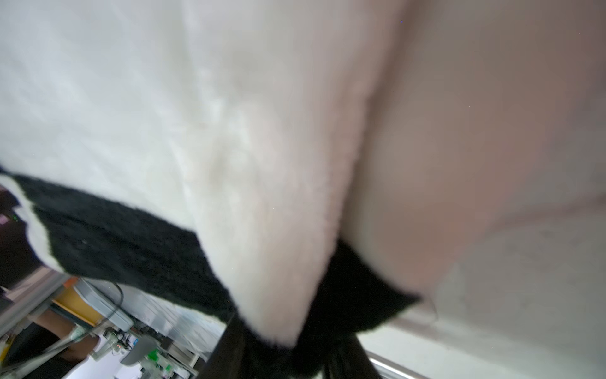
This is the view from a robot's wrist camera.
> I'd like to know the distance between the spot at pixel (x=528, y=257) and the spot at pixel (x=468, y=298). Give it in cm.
2.1 centimetres
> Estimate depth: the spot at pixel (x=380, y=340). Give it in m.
0.098 metres
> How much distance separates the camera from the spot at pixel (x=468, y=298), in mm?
61 millimetres
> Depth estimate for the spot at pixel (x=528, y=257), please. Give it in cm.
4.6 centimetres
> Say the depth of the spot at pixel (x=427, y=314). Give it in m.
0.074 metres
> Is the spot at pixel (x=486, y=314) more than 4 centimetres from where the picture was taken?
Yes
